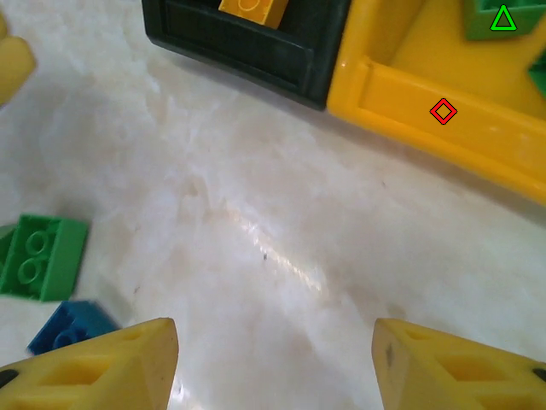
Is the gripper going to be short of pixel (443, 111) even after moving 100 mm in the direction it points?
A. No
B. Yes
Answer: A.
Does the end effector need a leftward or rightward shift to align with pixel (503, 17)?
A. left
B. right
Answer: B.
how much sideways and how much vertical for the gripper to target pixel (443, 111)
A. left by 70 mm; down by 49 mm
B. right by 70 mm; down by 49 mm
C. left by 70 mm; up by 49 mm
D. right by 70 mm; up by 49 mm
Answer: D.
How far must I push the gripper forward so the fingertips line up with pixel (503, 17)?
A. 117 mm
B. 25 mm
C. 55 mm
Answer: A.
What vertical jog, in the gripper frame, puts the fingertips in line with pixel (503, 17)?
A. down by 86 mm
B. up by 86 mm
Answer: B.
